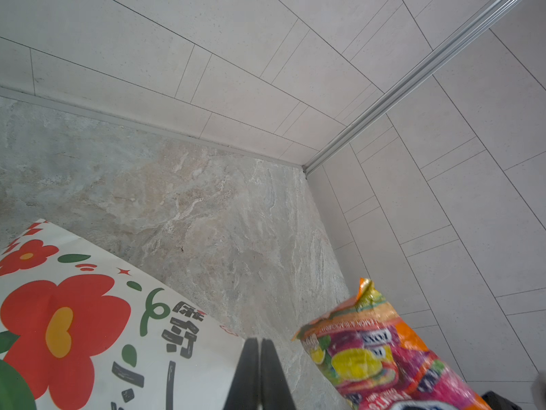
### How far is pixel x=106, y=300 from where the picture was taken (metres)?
0.183

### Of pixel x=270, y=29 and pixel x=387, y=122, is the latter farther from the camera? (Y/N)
Y

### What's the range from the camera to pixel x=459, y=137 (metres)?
0.654

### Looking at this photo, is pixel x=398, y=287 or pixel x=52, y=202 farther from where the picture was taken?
pixel x=398, y=287

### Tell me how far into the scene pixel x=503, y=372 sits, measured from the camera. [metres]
0.553

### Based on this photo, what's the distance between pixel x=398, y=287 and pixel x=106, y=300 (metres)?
0.772

